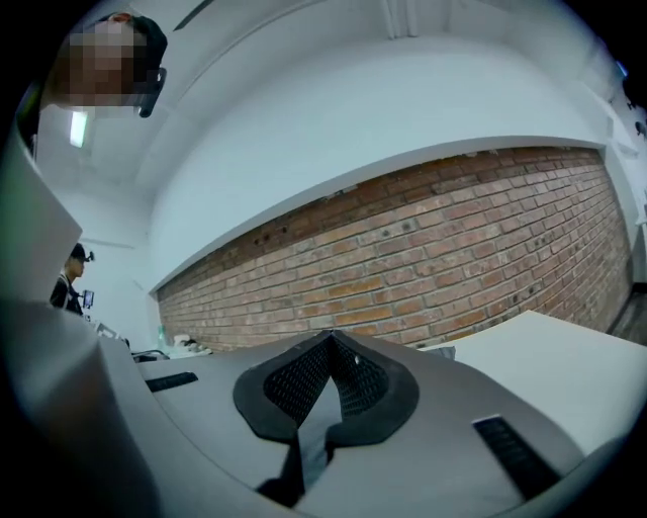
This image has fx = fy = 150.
1. Quick one: depth of the spot at 268,317?
728 millimeters.
2. what is distance of the spot at 321,366 to the camera
93 millimeters.
3. Compare the depth of the spot at 201,248 and the spot at 384,176; which is closer to the camera?
The spot at 384,176.
4. What's nearer the camera in this picture, the spot at 441,178 or the spot at 268,275?
The spot at 441,178.
5. Let me know whether the spot at 348,228 is farther from the camera than 1000 millimeters. Answer yes or no.
No.
6. Could you work out the distance between the spot at 268,317 and the spot at 384,176?
872 millimeters.
